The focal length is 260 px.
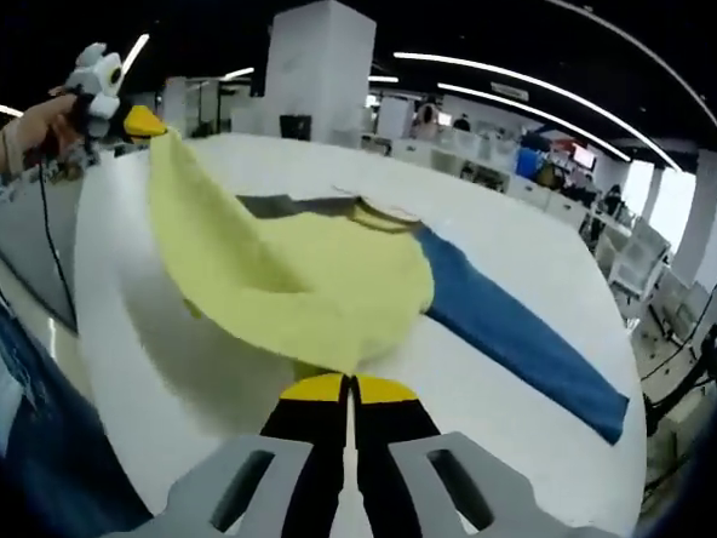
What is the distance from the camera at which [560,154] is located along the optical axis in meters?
4.068

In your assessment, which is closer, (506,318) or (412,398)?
(412,398)

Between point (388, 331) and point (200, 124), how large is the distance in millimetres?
7532

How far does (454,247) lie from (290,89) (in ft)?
10.710

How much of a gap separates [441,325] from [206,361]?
230mm

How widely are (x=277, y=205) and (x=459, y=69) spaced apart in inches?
249.96

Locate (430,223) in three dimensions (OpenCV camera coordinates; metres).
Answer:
(0.144, -0.090, 0.493)

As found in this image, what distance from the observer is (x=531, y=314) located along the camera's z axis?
285 mm

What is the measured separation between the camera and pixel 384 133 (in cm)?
237.0

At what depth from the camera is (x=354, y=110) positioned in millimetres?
2429

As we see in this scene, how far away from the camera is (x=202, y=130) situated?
17.118ft

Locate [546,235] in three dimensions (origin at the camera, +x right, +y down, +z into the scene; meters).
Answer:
(0.535, -0.090, 0.583)

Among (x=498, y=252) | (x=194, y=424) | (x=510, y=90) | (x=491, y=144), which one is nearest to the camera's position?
(x=194, y=424)

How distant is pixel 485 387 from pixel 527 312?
0.153 metres

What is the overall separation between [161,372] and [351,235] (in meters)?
0.315

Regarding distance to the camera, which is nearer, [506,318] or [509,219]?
[506,318]

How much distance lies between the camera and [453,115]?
560.4cm

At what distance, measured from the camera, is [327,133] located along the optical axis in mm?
2802

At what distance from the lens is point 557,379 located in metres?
0.194

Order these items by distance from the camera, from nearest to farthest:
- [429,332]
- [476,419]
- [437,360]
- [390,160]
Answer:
[476,419] < [437,360] < [429,332] < [390,160]

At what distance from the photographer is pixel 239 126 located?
2.219 m

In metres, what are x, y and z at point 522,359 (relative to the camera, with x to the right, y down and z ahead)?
(0.174, 0.096, 0.220)

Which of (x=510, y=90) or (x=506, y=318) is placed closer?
(x=506, y=318)
